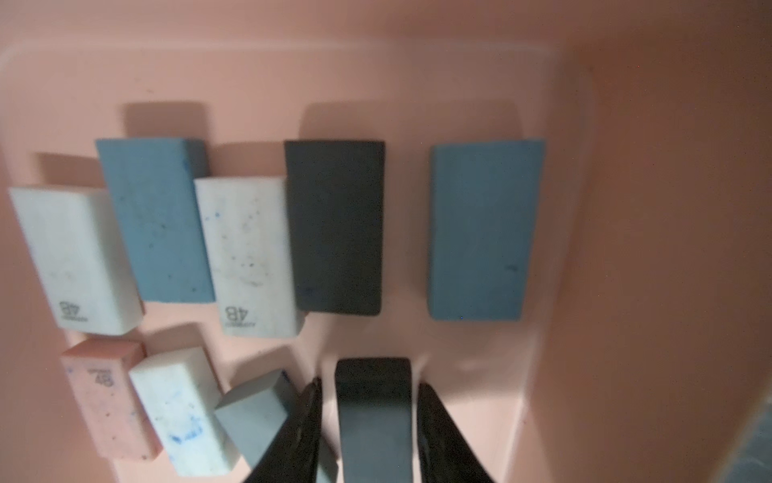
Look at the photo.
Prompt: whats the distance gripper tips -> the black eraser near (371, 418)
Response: The fingertips are 0.4 inches from the black eraser near (371, 418).

